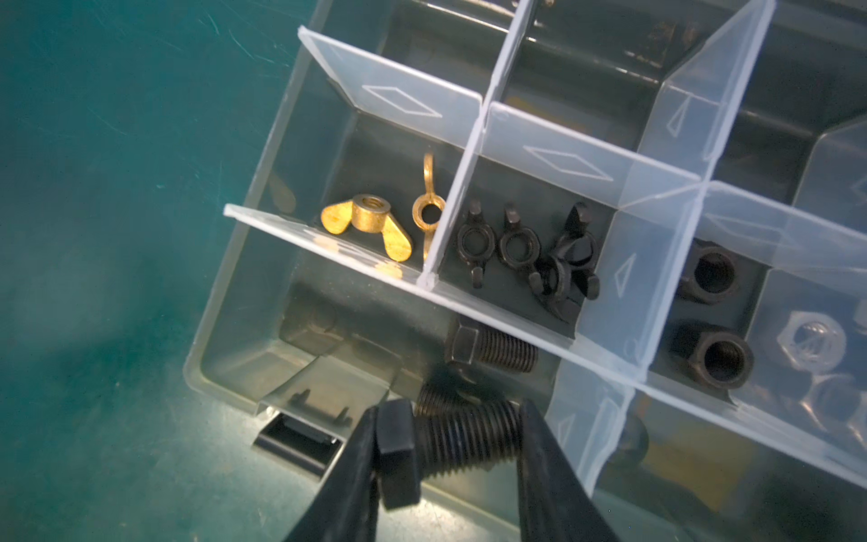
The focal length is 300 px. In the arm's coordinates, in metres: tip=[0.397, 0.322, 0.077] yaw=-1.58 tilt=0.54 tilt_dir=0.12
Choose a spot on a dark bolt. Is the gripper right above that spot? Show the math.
Dark bolt: pixel (477, 343)
Where the gripper would land: (447, 438)
Error right in the picture ~ 0.013 m
Error up in the picture ~ 0.021 m
Picture right, in the arm's axes = (cos(yaw), sin(yaw)) = (cos(-1.58), sin(-1.58)) = (-0.009, -1.000)
Picture up, in the arm's axes = (-sin(yaw), cos(yaw)) = (1.000, -0.009)
Move = error right * picture right + error up * picture up = 0.013 * (-0.009, -1.000) + 0.021 * (1.000, -0.009) = (0.021, -0.013) m
Goal = tip + move = (0.397, 0.322) + (0.021, -0.013) = (0.418, 0.309) m
Distance to move = sqrt(0.021**2 + (-0.013)**2) = 0.025 m
Lined up (within 0.02 m)? 0.025 >= 0.02, so no
